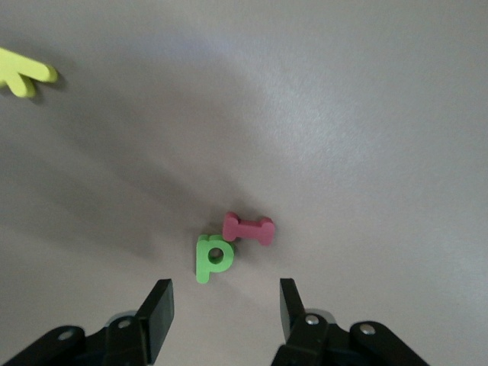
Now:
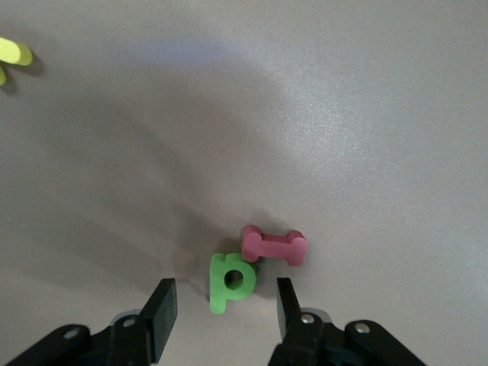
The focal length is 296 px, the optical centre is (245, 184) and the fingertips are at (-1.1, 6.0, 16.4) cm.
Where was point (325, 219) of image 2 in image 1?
[290, 208]
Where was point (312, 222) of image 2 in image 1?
[280, 209]
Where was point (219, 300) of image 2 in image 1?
[203, 272]
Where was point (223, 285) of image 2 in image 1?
[207, 259]
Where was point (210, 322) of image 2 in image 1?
[196, 291]
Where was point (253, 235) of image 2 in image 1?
[232, 220]
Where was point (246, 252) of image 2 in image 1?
[226, 233]
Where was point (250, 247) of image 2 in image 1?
[229, 229]
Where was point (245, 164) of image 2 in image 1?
[227, 156]
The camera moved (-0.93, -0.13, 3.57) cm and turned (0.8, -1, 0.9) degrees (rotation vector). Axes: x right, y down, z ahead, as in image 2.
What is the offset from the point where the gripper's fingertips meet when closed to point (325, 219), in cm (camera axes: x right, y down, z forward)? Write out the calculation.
Same point in image 1: (290, 208)
Lens distortion: small
Corrected for the turn = (290, 208) rotated by (-0.8, 1, -0.9) degrees = (296, 211)
Parallax in x = 296 − 325 = -29 px
Pixels from centre = 296 − 245 = 51 px
Depth = (focal length × move right − pixels from centre × move ahead) / parallax = (296 × (-0.93) − 51 × 3.57) / (-29) = (-275.28 − 182.07) / (-29) = -457.35 / (-29) = 15.8 cm
Right of the camera = (x − centre x) × depth / focal length = (325 − 245) × 15.8 / 296 = 4.3 cm
Down from the camera = (y − centre y) × depth / focal length = (219 − 184) × 15.8 / 296 = 1.9 cm
Offset = (right, down, depth) − fingertips = (4.3, 1.9, 15.8) − (-1.1, 6.0, 16.4) = (5.4, -4.1, -0.6) cm
Between the fingers? no
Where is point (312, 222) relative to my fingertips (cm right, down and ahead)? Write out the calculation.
Same point in image 1: (280, 209)
Lens distortion: small
Corrected for the turn = (280, 209) rotated by (-0.8, 1, -0.9) degrees = (286, 213)
Parallax in x = 286 − 312 = -26 px
Pixels from centre = 286 − 245 = 41 px
Depth = (focal length × move right − pixels from centre × move ahead) / parallax = (296 × (-0.93) − 41 × 3.57) / (-26) = (-275.28 − 146.37) / (-26) = -421.65 / (-26) = 16.2 cm
Right of the camera = (x − centre x) × depth / focal length = (312 − 245) × 16.2 / 296 = 3.7 cm
Down from the camera = (y − centre y) × depth / focal length = (222 − 184) × 16.2 / 296 = 2.1 cm
Offset = (right, down, depth) − fingertips = (3.7, 2.1, 16.2) − (-1.1, 6.0, 16.4) = (4.8, -3.9, -0.2) cm
Between the fingers? no
